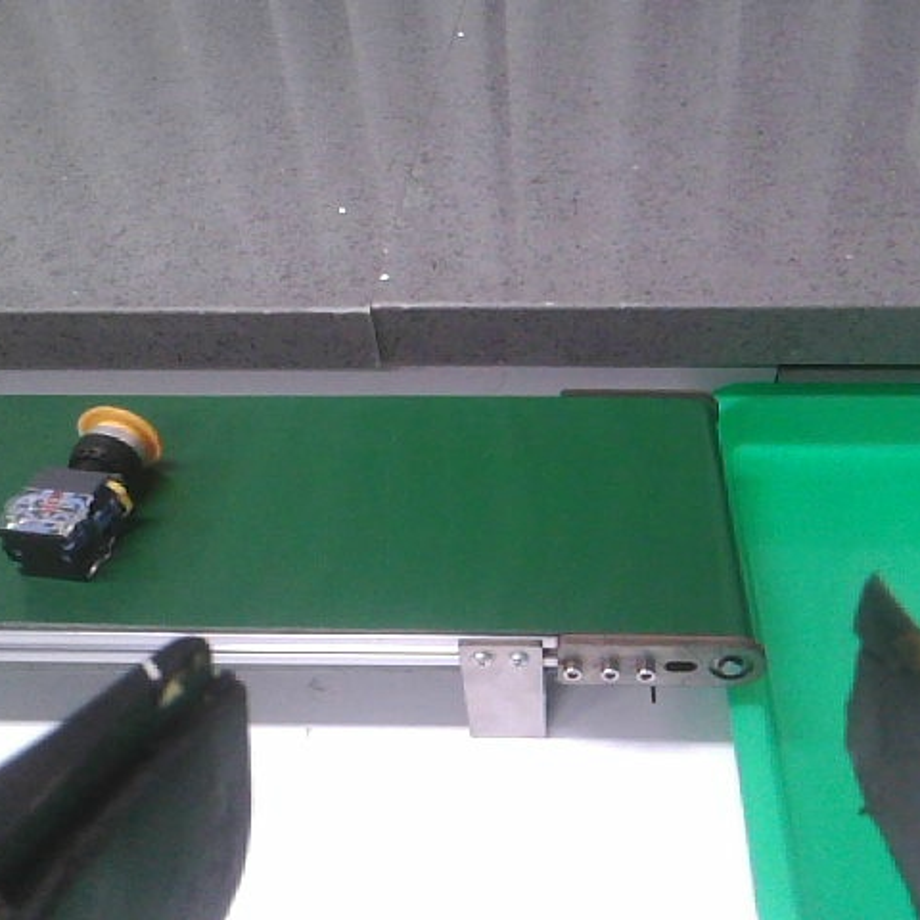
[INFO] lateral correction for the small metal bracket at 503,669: Left.
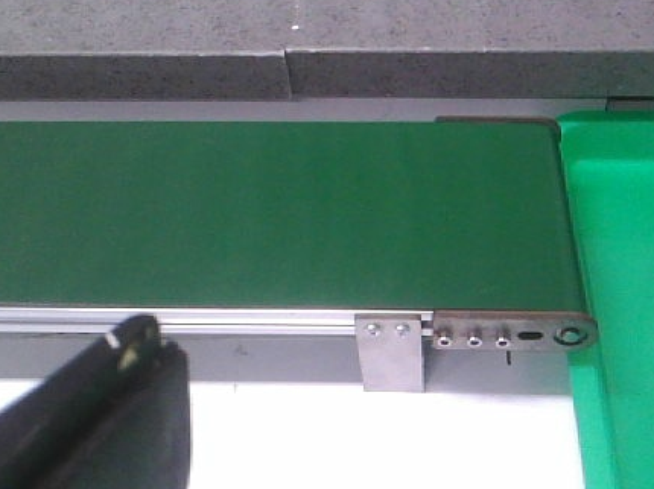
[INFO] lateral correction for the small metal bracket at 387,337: Left.
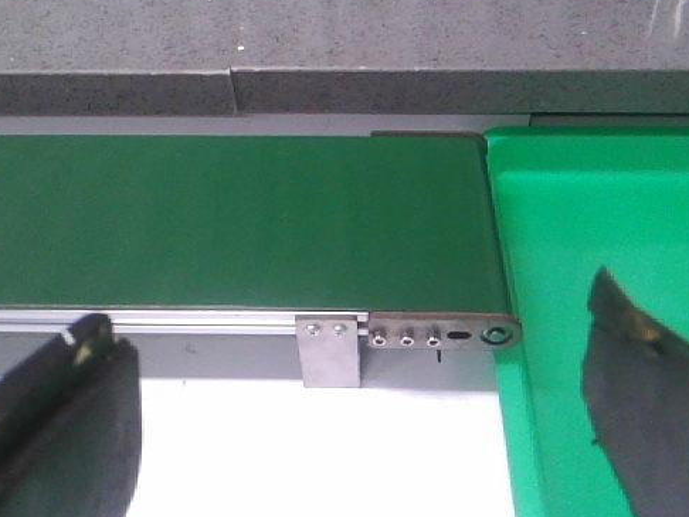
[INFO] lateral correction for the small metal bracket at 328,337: Left.
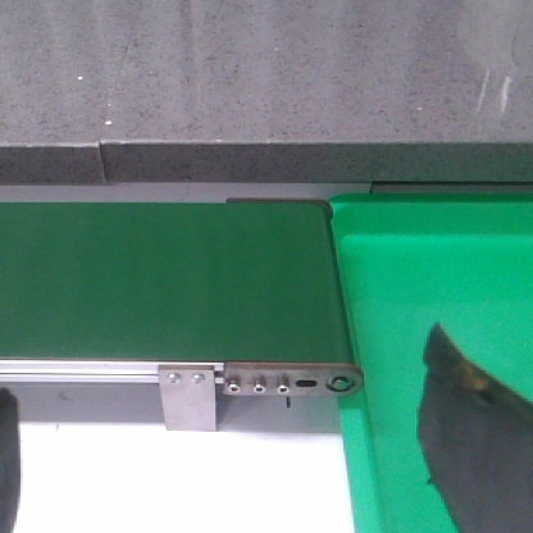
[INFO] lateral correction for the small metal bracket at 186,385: Left.
